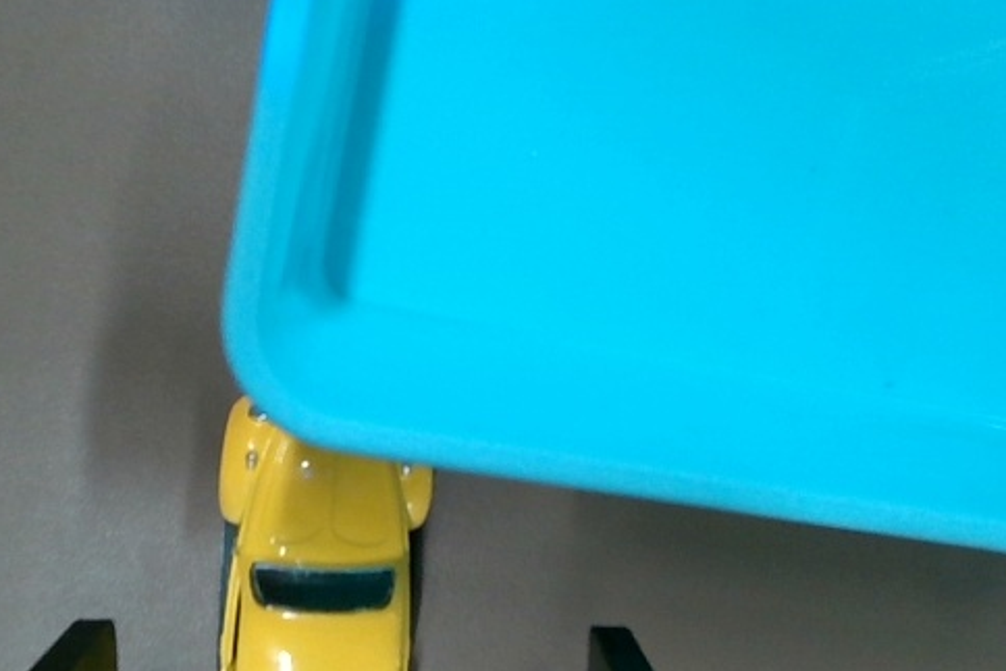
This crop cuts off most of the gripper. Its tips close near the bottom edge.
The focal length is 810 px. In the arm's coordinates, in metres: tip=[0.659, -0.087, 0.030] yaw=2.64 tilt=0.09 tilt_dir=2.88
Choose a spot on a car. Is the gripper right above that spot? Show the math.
Car: at (319, 653)
Going straight down, the gripper lands at: (358, 621)
Gap right in the image ≈ -0.008 m
Gap up in the image ≈ -0.006 m
Image right, in the arm's axes = (cos(yaw), sin(yaw)) = (cos(2.64), sin(2.64)) = (-0.877, 0.481)
Image up, in the arm's axes = (-sin(yaw), cos(yaw)) = (-0.481, -0.877)
Move = gap right × image right + gap up × image up = -0.008 × (-0.877, 0.481) + (-0.006) × (-0.481, -0.877) = (0.010, 0.001) m
Goal = tip + move = (0.659, -0.087) + (0.010, 0.001) = (0.669, -0.086) m
Length of the move = √(0.010² + 0.001²) = 0.010 m
Lined up (within 0.02 m)? 0.010 < 0.02, so yes
